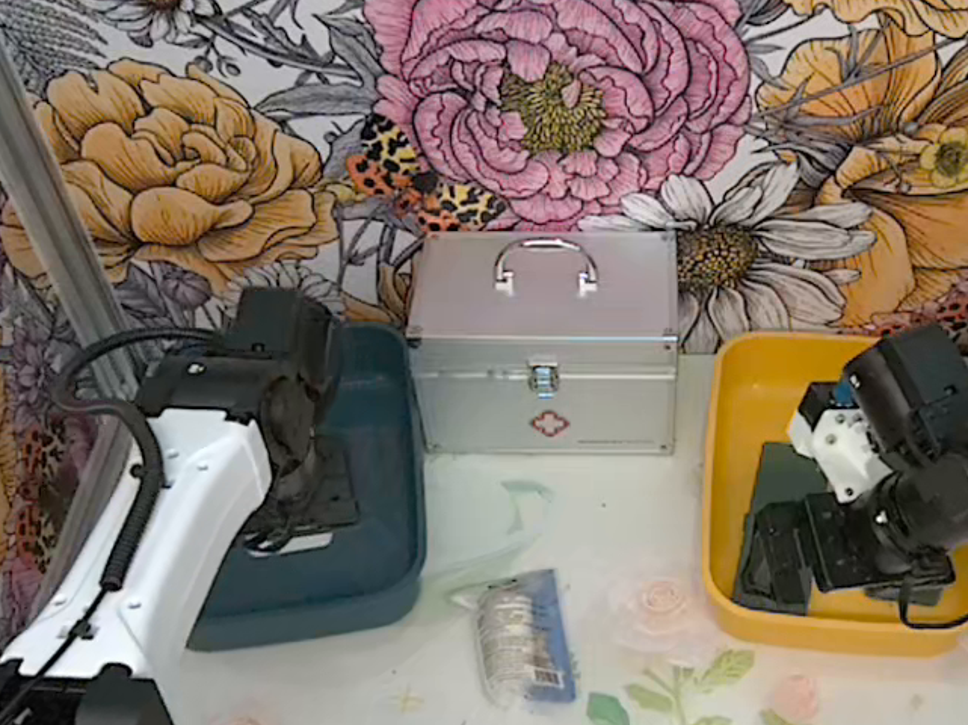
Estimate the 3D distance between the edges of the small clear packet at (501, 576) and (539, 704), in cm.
12.2
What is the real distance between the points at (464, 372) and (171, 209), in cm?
33.5
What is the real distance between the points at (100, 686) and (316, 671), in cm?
53.2
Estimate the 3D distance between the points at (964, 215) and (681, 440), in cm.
35.6
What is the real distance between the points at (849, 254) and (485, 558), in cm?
48.1
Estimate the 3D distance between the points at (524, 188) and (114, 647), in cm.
71.1
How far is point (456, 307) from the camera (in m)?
1.074
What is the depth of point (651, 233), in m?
1.146
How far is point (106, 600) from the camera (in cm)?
51.4
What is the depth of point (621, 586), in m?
1.057
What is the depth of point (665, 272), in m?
1.102
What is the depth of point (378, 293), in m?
1.217
